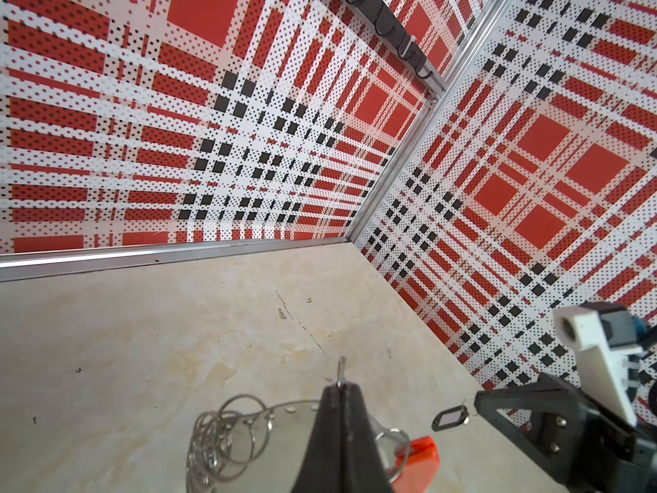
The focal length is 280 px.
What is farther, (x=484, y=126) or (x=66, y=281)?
(x=484, y=126)

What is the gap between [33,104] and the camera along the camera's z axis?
0.30 m

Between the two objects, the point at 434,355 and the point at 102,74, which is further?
the point at 434,355

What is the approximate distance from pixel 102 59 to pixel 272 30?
20.5 cm

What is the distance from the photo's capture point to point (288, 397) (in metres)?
0.39

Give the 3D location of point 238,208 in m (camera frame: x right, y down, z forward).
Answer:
(-0.184, -0.074, 0.584)

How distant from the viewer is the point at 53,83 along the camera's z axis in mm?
302

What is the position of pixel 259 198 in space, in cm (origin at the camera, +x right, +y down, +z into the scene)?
(-14.5, -9.6, 60.1)

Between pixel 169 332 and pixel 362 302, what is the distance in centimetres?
39.6

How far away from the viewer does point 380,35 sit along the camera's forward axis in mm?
439

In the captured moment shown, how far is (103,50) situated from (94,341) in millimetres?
300

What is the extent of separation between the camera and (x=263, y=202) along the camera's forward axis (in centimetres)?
61.4

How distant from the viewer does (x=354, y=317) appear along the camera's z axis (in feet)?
1.94

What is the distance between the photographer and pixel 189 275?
0.46 meters

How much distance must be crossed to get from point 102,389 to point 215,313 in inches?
6.04

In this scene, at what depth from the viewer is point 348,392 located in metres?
0.09

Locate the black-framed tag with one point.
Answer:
(449,418)

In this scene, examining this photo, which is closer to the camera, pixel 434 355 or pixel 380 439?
pixel 380 439
